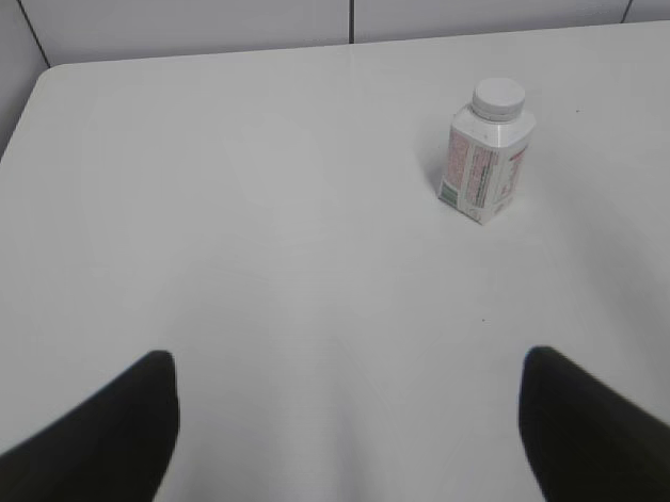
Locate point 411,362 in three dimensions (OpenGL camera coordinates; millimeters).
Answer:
(54, -80, -376)

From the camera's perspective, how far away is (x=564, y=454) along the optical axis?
0.306 feet

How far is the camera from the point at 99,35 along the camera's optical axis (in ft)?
2.157

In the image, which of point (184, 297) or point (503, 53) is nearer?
point (184, 297)

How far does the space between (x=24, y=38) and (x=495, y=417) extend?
0.666 m

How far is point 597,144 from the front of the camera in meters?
0.526

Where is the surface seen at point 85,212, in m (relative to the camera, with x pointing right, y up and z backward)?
(-0.229, 0.036, -0.487)

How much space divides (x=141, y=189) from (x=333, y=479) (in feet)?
1.065

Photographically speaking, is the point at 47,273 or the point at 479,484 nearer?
the point at 479,484

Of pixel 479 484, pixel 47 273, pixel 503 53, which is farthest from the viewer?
pixel 503 53

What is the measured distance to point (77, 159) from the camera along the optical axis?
0.539 metres

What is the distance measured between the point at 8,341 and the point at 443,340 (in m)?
0.326

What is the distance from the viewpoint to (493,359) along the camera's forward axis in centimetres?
37.5

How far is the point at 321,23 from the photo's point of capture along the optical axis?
0.665 m

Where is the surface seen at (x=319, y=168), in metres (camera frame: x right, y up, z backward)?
(-0.015, 0.082, -0.517)

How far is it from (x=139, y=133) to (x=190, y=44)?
18.1 cm

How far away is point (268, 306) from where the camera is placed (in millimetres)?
412

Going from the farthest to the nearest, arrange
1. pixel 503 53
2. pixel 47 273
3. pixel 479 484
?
pixel 503 53, pixel 47 273, pixel 479 484

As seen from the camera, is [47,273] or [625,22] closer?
[47,273]

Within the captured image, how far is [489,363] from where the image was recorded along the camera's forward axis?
0.373 meters

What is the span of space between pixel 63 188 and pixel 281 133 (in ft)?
0.719

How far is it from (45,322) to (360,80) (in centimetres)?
41.9

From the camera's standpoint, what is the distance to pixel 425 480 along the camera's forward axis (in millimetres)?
325
